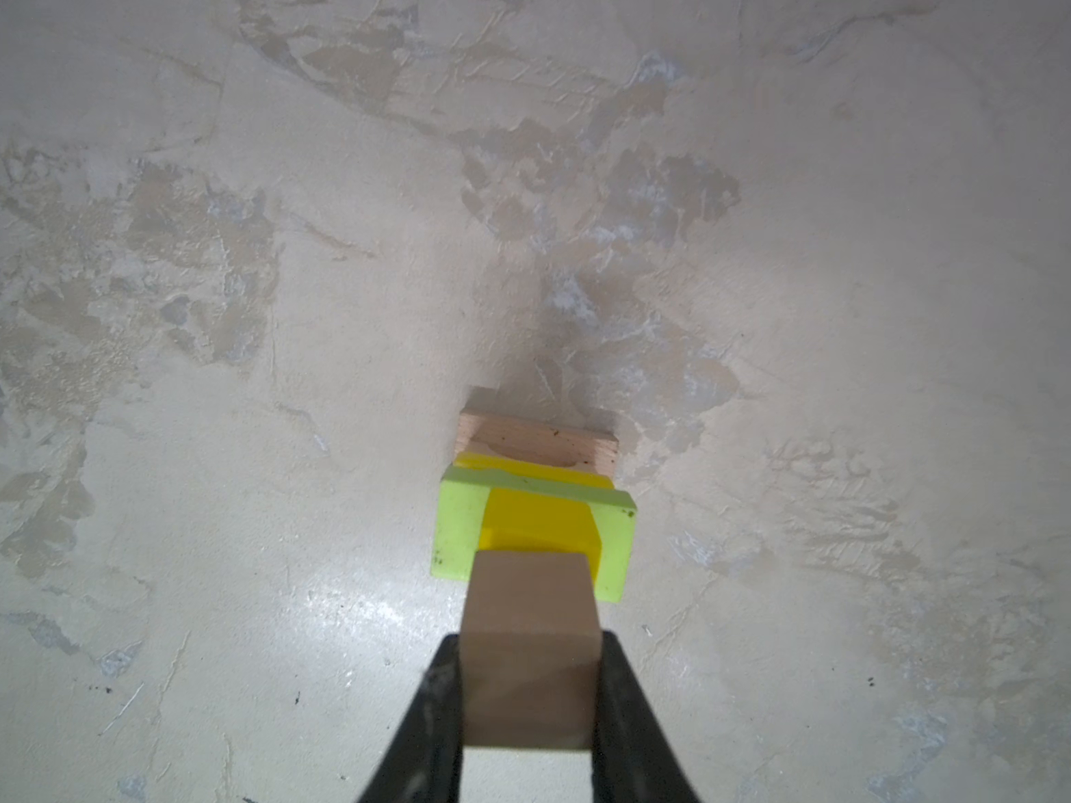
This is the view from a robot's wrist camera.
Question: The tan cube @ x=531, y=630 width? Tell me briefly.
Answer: The tan cube @ x=531, y=630 measures 2.5 cm across.

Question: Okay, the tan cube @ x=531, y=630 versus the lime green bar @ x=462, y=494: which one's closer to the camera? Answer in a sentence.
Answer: Checking the tan cube @ x=531, y=630 against the lime green bar @ x=462, y=494, the one with less depth is the tan cube.

